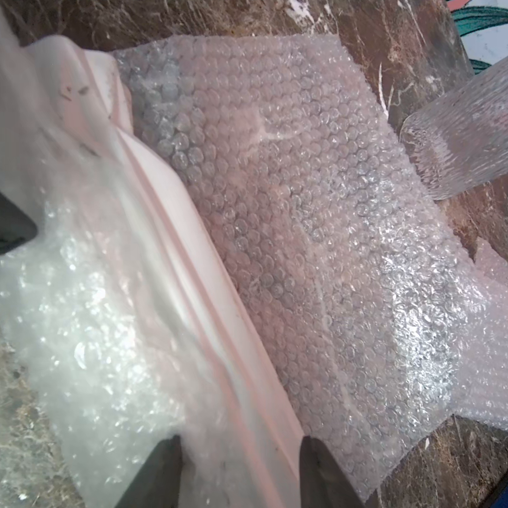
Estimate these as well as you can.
Question: how far left-right is the bubble wrap sheet near [364, 291] relative to the hand
(Unit: centimeters) Round it. Count right as positive.
Answer: 9

Question: Estimate how much forward motion is left before the fingertips draw level with the bubble wrap sheet near [364, 291]. (Unit: centimeters) Round it.
Answer: 13

